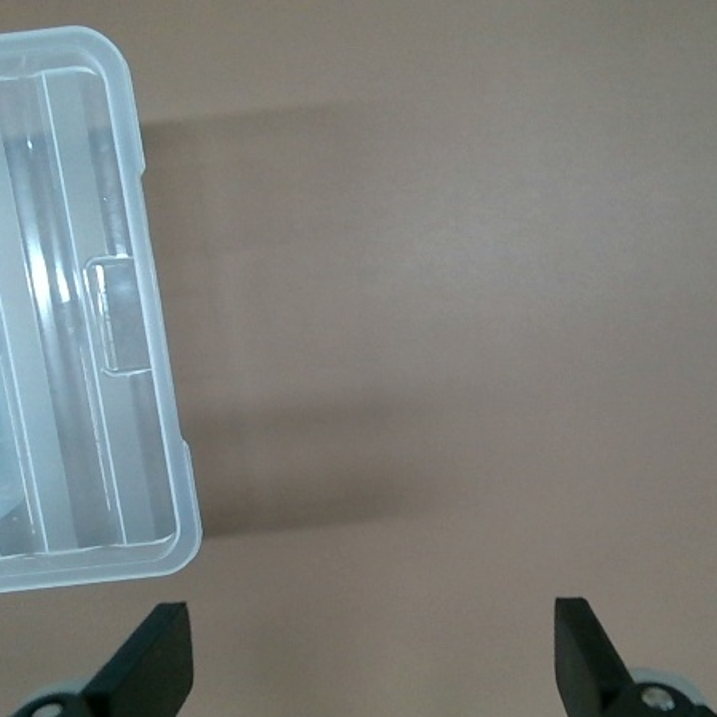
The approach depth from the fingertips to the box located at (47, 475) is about 32.8 centimeters.
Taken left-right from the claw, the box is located 28.1 centimeters left.
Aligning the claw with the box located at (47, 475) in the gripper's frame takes 28.1 centimeters left and 5.0 centimeters down.
